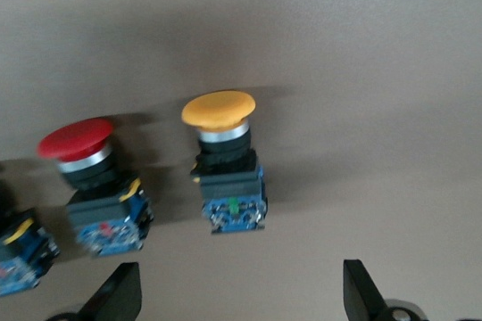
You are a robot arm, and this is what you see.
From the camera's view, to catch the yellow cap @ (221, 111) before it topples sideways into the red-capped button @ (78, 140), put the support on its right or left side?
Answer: left
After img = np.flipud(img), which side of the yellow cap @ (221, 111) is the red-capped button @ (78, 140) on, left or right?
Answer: left
